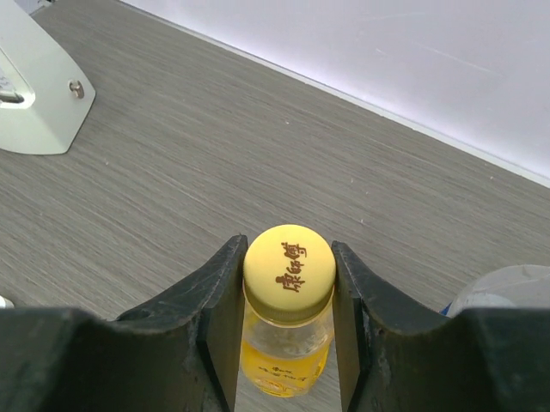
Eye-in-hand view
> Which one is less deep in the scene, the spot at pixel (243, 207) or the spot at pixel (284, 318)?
spot at pixel (284, 318)
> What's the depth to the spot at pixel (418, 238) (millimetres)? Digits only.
372
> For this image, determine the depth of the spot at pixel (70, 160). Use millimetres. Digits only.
430
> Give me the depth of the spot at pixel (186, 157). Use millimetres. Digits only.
428
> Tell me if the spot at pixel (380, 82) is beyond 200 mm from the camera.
yes
